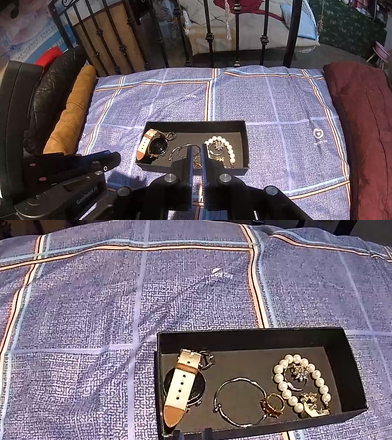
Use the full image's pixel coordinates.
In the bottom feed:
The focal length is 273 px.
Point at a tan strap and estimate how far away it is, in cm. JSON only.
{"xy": [180, 386], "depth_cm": 21.0}
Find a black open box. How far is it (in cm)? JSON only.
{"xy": [260, 336], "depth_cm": 26.6}
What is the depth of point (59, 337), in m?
0.28
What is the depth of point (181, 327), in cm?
29.4
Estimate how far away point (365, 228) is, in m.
1.26
